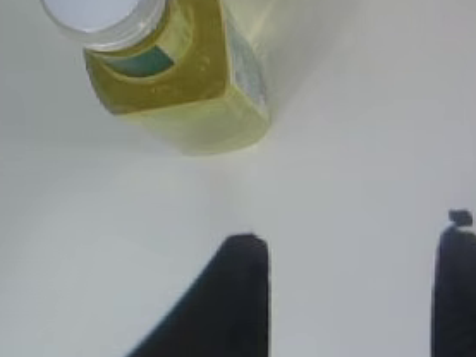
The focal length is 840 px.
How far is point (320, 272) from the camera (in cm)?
45.7
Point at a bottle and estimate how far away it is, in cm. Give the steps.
Pixel: (170, 64)
Endpoints: (92, 81), (222, 3)
Apparent size = sqrt((222 - 92)^2 + (81 - 3)^2) = 152 px
Actual size ≈ 6.3 cm
Distance = focal length * actual size / apparent size = 840 * 6.3 / 152 = 34.8 cm
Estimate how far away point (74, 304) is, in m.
0.47
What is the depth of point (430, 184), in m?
0.46
